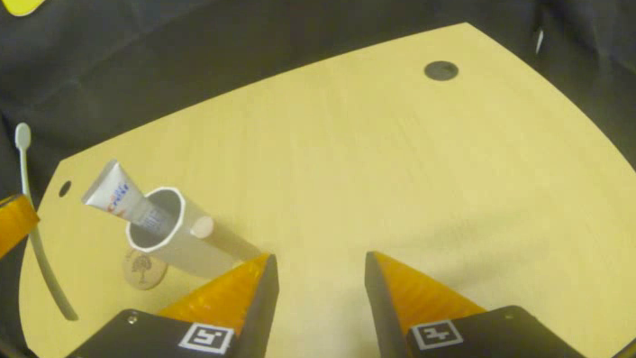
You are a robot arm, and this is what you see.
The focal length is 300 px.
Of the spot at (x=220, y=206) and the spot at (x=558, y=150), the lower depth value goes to the spot at (x=558, y=150).
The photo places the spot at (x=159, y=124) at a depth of 0.550 metres.
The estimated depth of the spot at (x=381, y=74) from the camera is 0.433 metres.
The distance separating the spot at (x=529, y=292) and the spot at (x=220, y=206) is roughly 0.367 metres.
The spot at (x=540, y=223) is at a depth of 0.221 metres.
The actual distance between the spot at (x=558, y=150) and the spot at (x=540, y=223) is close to 0.110 metres.
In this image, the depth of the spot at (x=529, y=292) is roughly 0.188 metres.
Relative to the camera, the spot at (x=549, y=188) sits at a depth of 0.235 metres.
